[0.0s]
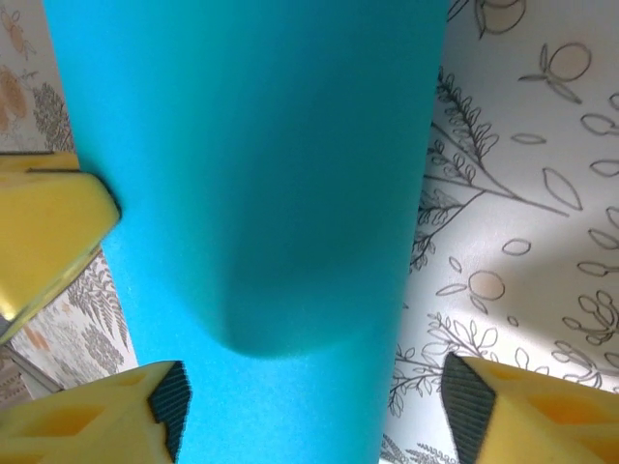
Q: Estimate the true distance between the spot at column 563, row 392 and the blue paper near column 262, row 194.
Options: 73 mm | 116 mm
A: 73 mm
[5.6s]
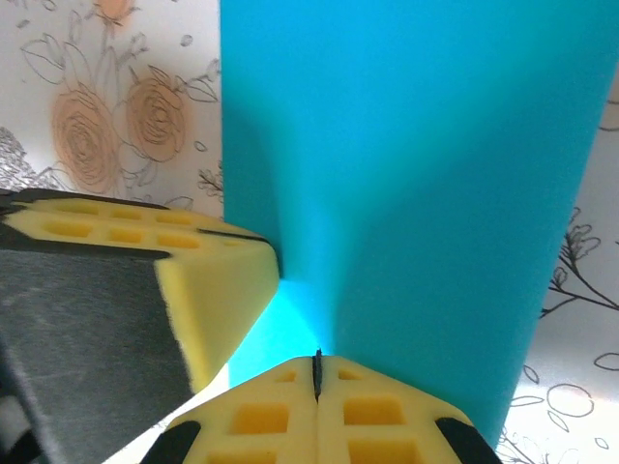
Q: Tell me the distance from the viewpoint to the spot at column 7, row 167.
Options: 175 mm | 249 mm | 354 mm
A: 175 mm
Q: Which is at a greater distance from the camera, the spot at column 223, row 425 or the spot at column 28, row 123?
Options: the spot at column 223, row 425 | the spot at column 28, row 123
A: the spot at column 28, row 123
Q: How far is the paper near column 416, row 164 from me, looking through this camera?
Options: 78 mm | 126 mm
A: 78 mm
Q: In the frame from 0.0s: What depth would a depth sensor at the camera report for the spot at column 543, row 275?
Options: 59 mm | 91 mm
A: 91 mm
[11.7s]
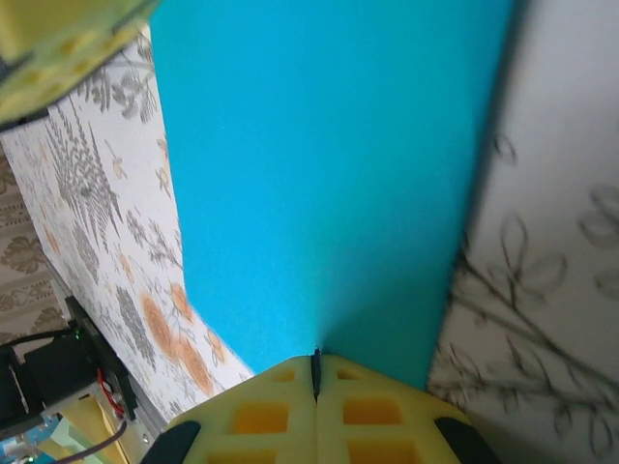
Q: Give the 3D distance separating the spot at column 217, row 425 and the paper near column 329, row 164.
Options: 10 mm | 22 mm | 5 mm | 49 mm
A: 49 mm
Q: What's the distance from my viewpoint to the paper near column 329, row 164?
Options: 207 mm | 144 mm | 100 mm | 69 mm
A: 69 mm
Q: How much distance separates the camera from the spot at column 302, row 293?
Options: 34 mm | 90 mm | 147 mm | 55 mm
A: 90 mm
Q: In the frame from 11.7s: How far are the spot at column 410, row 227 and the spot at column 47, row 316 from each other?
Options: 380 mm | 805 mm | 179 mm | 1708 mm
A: 805 mm
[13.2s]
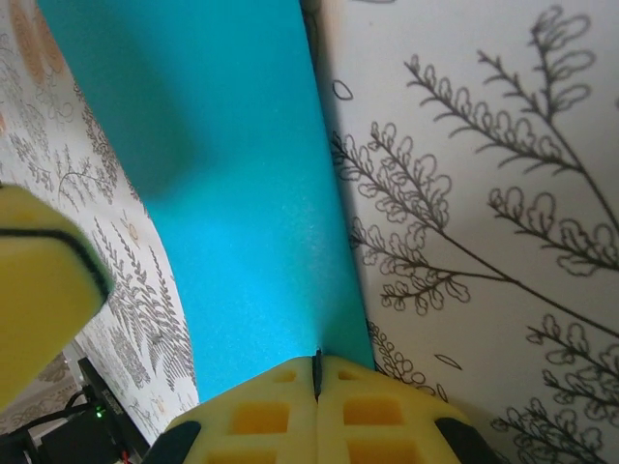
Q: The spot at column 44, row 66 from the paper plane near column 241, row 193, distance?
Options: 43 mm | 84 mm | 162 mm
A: 162 mm
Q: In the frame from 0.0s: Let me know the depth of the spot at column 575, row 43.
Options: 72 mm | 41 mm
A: 72 mm
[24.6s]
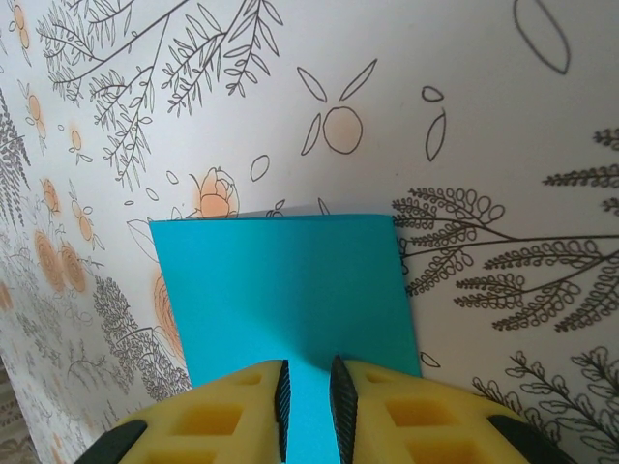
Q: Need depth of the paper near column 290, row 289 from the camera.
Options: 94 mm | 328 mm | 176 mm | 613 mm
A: 94 mm
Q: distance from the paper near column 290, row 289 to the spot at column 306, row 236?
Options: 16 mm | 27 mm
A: 16 mm
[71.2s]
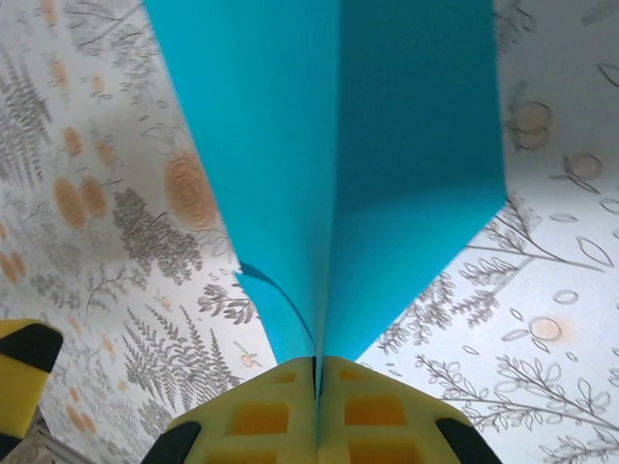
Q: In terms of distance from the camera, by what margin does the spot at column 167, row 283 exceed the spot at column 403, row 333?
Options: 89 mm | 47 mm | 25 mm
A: 89 mm
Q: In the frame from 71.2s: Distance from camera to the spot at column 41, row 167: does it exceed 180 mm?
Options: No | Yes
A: Yes
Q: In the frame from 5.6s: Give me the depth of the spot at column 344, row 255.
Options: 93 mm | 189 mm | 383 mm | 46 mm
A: 93 mm
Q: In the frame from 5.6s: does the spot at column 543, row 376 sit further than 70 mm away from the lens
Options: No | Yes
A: Yes
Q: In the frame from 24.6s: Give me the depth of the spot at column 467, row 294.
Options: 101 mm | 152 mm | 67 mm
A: 67 mm
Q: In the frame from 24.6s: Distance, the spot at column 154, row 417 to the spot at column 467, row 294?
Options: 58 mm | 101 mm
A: 58 mm
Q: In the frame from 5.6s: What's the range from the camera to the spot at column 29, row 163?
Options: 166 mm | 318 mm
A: 166 mm
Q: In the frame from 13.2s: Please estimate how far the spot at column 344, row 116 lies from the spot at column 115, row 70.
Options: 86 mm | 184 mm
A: 86 mm
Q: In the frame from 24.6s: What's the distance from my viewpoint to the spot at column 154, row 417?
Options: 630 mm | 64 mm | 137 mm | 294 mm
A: 64 mm
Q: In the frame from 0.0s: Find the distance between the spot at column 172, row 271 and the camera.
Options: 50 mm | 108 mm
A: 108 mm
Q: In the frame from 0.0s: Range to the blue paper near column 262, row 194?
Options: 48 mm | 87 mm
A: 87 mm
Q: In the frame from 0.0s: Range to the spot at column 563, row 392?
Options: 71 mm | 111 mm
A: 71 mm
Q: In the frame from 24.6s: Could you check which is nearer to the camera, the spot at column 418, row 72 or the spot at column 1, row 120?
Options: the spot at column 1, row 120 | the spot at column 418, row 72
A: the spot at column 418, row 72
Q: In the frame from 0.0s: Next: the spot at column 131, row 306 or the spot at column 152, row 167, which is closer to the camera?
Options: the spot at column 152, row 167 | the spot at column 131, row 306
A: the spot at column 152, row 167
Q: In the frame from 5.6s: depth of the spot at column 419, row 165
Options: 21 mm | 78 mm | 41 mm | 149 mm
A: 78 mm
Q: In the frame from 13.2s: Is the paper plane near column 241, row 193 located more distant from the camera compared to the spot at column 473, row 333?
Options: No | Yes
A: Yes
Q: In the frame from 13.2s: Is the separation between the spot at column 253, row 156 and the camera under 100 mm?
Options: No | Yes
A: Yes
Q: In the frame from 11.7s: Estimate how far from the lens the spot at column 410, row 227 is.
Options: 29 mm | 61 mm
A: 61 mm
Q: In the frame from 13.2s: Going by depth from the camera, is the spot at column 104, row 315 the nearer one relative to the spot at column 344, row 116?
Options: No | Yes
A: No
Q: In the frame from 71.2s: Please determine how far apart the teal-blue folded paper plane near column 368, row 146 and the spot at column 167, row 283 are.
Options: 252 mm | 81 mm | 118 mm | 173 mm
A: 173 mm
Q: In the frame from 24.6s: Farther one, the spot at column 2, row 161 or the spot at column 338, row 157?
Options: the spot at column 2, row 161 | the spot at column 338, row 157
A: the spot at column 2, row 161
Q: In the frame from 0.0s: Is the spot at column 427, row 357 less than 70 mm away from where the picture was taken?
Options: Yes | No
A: No
